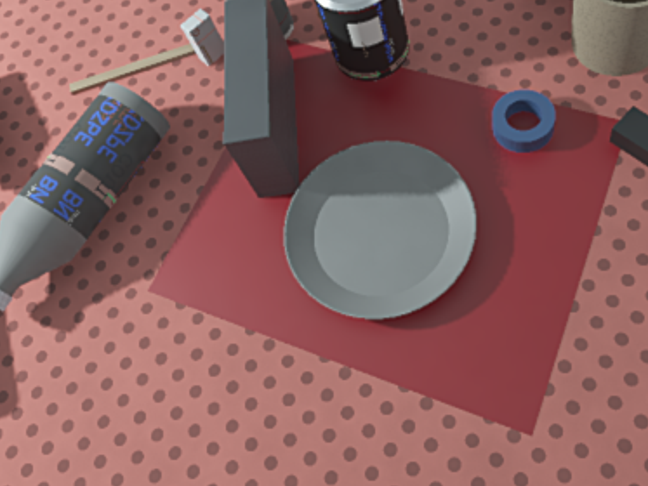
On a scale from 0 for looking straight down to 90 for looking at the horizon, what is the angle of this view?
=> 27°
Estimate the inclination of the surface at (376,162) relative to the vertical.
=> 59°
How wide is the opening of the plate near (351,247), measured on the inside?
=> 15.9 cm
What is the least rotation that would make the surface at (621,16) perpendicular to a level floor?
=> 0°
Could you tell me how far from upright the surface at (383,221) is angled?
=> 90°
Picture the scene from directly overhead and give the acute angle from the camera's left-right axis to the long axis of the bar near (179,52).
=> 15°
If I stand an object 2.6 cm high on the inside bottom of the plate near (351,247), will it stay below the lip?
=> no
